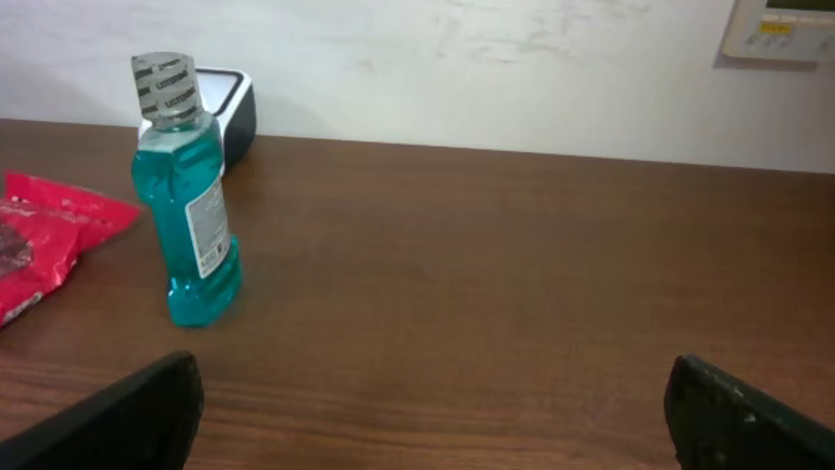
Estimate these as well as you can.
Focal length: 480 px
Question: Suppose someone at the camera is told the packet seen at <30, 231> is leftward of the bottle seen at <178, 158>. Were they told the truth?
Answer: yes

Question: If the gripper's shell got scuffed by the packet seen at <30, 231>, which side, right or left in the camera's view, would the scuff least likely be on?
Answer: right

